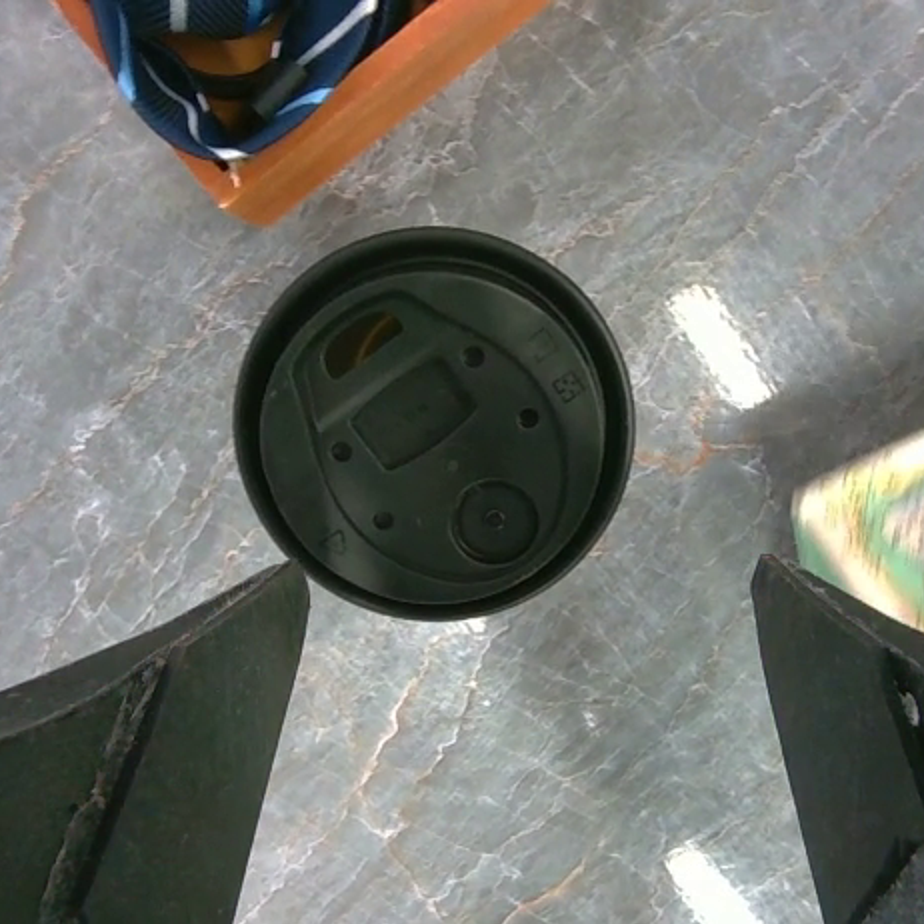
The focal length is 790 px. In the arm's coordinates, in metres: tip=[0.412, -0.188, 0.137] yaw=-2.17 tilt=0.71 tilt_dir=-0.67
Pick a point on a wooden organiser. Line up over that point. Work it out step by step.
Wooden organiser: pixel (449, 39)
Going straight down, the gripper lands at: (523, 549)
Error right in the picture ~ -0.016 m
Error up in the picture ~ 0.125 m
Picture right, in the arm's axes = (cos(yaw), sin(yaw)) = (cos(-2.17), sin(-2.17)) = (-0.564, -0.826)
Picture up, in the arm's axes = (-sin(yaw), cos(yaw)) = (0.826, -0.564)
Move = error right * picture right + error up * picture up = -0.016 * (-0.564, -0.826) + 0.125 * (0.826, -0.564) = (0.112, -0.057) m
Goal = tip + move = (0.412, -0.188) + (0.112, -0.057) = (0.524, -0.245) m
Distance to move = sqrt(0.112**2 + (-0.057)**2) = 0.126 m
Lined up to begin with (within 0.02 m)? 0.126 >= 0.02, so no
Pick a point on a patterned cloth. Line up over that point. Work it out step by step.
Patterned cloth: pixel (329, 35)
Going straight down, the gripper lands at: (523, 549)
Error right in the picture ~ -0.045 m
Error up in the picture ~ 0.122 m
Picture right, in the arm's axes = (cos(yaw), sin(yaw)) = (cos(-2.17), sin(-2.17)) = (-0.564, -0.826)
Picture up, in the arm's axes = (-sin(yaw), cos(yaw)) = (0.826, -0.564)
Move = error right * picture right + error up * picture up = -0.045 * (-0.564, -0.826) + 0.122 * (0.826, -0.564) = (0.126, -0.032) m
Goal = tip + move = (0.412, -0.188) + (0.126, -0.032) = (0.538, -0.220) m
Distance to move = sqrt(0.126**2 + (-0.032)**2) = 0.130 m
Lined up to begin with (within 0.02 m)? 0.130 >= 0.02, so no
